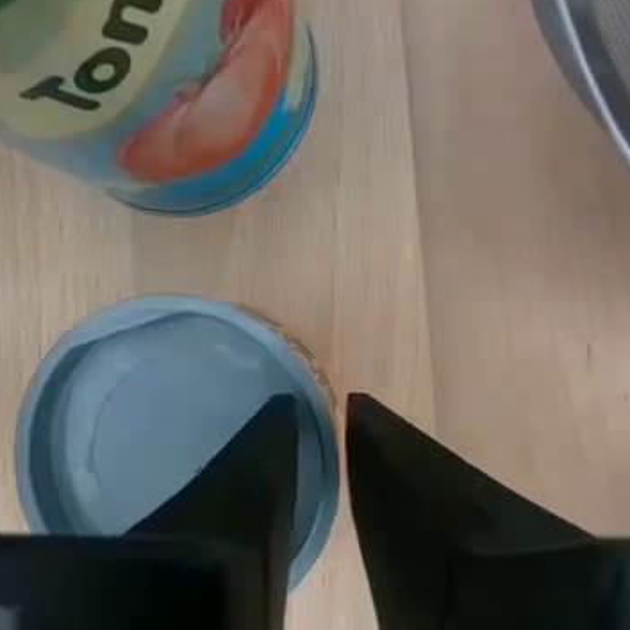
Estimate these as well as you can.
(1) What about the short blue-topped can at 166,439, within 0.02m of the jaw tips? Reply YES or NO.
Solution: NO
